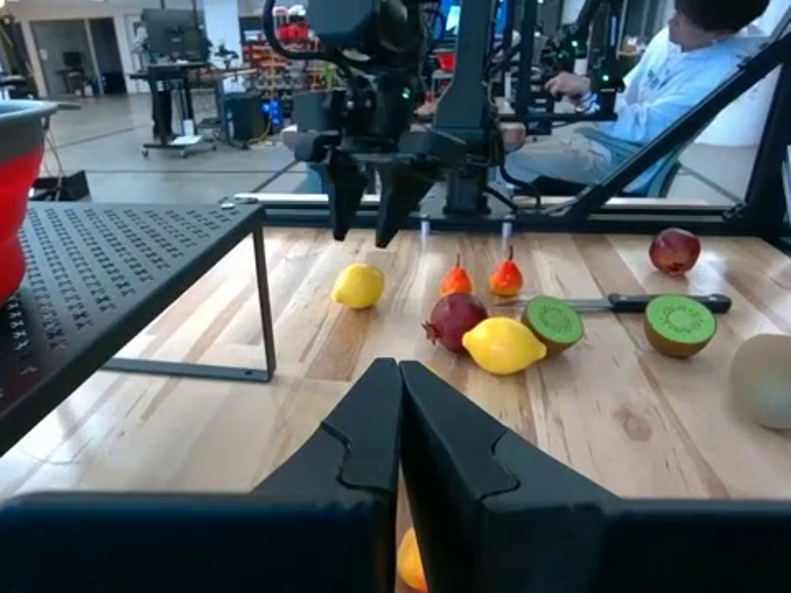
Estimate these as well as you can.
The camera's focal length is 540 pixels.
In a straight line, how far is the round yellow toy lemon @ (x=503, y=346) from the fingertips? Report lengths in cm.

30.8 cm

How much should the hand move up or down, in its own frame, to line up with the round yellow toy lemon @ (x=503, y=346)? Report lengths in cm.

down 11.2 cm

